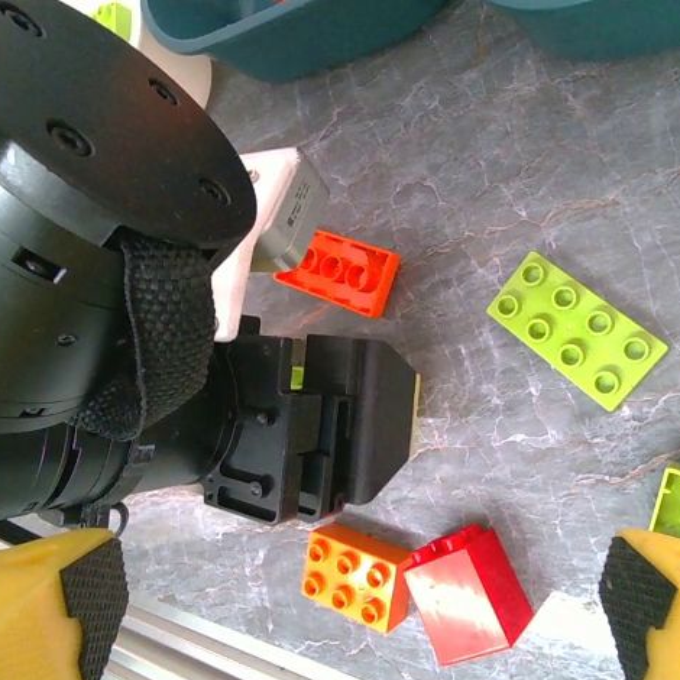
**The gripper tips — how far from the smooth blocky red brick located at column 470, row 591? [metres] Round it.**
Roughly 0.14 m.

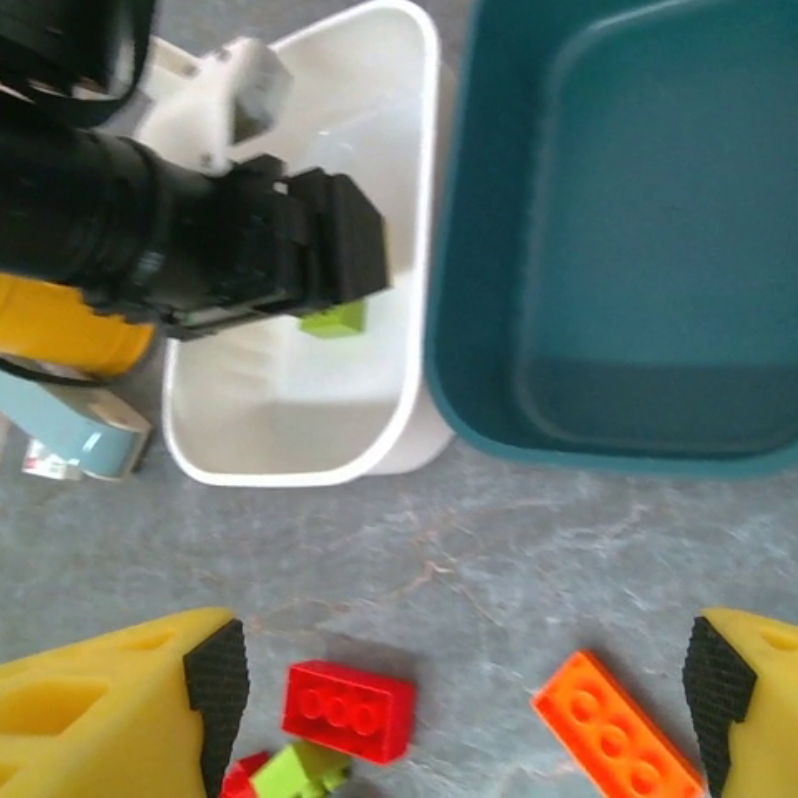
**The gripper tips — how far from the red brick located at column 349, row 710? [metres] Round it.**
Roughly 0.24 m.

